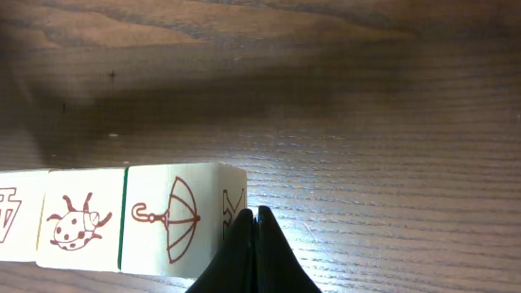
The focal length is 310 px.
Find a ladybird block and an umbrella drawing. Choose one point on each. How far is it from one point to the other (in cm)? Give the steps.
Ladybird block: at (79, 236), depth: about 9.0 cm
Umbrella drawing: at (180, 217), depth: about 8.3 cm
Offset across the image: about 3.2 cm
Depth offset = 9.0 - 8.3 = 0.7 cm
Total distance = sqrt(offset across the image^2 + depth offset^2) = sqrt(3.2^2 + 0.7^2) = 3.3 cm
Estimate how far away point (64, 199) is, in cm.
9.5
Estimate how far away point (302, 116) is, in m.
0.157
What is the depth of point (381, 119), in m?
0.149
